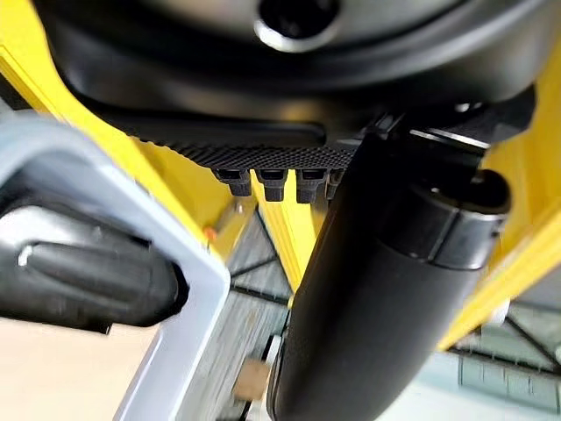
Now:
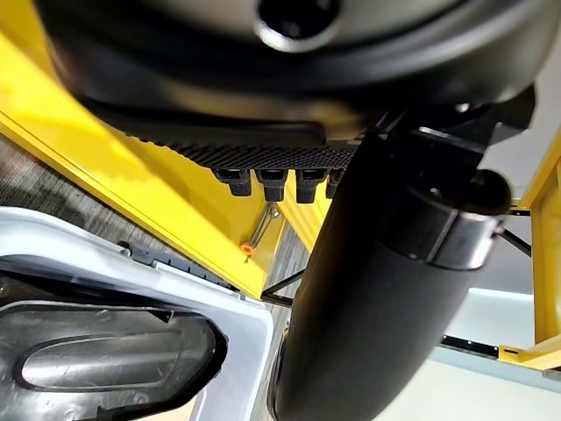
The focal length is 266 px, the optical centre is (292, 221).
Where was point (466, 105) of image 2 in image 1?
on the gripper
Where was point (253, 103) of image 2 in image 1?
on the gripper
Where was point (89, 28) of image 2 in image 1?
on the gripper
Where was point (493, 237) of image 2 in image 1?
on the gripper
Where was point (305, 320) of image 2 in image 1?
on the gripper
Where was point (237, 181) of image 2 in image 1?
on the gripper
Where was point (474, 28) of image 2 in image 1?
on the gripper
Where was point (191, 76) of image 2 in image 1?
on the gripper
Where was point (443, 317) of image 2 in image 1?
on the gripper
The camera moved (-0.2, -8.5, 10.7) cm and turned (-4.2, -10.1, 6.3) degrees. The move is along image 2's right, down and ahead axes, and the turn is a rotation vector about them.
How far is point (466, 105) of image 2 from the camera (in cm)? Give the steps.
Match in image 1: it moves with the camera, so can't triangulate
Depth ≈ 4.8 cm
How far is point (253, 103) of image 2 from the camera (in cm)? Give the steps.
Match in image 1: it moves with the camera, so can't triangulate
Depth ≈ 5.2 cm
